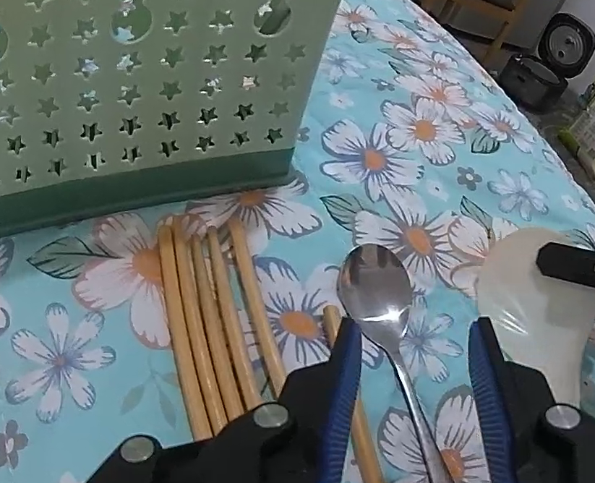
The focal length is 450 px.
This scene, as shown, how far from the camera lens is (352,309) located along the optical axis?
0.20 meters

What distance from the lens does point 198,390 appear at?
160 millimetres

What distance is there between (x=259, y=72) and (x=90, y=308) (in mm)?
124

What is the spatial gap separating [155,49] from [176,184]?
74mm

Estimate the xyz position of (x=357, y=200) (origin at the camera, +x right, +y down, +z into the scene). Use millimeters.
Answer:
(33, -23, 244)

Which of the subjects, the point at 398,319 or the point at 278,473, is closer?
the point at 278,473

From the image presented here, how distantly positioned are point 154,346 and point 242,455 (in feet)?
0.35

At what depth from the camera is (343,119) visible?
11.21 inches

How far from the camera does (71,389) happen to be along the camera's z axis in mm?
150

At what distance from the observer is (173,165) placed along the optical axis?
21.1 centimetres

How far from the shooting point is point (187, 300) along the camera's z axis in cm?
18.3

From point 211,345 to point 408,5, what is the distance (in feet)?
1.56

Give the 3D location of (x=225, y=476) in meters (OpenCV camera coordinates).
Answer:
(-0.014, 0.039, 0.067)

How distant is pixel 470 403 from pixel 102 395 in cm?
15.4

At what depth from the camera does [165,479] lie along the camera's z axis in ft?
0.23

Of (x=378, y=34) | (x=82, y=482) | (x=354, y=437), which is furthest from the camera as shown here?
(x=378, y=34)

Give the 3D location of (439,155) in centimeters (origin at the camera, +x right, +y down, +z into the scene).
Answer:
(9.4, -5.8, 28.4)

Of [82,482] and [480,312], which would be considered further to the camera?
[480,312]

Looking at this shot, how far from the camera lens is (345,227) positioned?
0.762 ft

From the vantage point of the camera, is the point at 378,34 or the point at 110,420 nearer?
the point at 110,420

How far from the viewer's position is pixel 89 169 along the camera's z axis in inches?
7.53

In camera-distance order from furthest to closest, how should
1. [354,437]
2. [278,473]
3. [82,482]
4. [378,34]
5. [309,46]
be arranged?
[378,34]
[309,46]
[354,437]
[82,482]
[278,473]

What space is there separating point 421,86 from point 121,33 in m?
0.25
